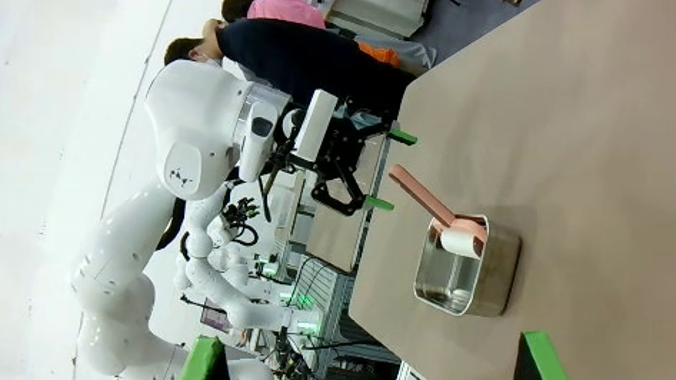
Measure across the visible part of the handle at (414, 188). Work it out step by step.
Physical size ≈ 10.5 cm
Edge pixels: (390, 167), (452, 221)
Size in the image = √((452 − 390)² + (221 − 167)²) = 82 px
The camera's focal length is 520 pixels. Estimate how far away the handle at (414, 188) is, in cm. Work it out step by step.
Distance = focal length × physical size ÷ size in the image = 520 × 10.5 ÷ 82 = 66.6 cm
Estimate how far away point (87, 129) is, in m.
3.58
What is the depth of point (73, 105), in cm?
351.7
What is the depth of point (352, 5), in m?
3.74
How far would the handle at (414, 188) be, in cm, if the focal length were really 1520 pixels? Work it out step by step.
Distance = focal length × physical size ÷ size in the image = 1520 × 10.5 ÷ 82 = 194.6 cm
